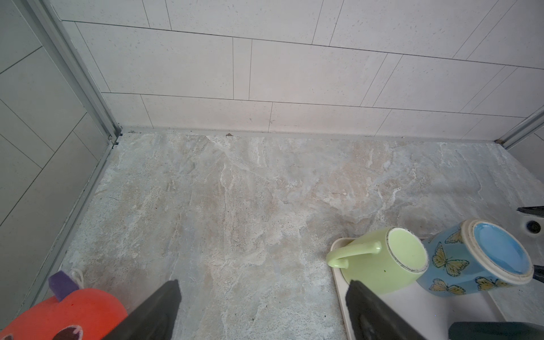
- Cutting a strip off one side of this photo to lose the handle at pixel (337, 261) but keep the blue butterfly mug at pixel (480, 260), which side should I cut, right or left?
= left
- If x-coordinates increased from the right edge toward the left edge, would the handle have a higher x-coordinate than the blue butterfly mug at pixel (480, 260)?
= yes
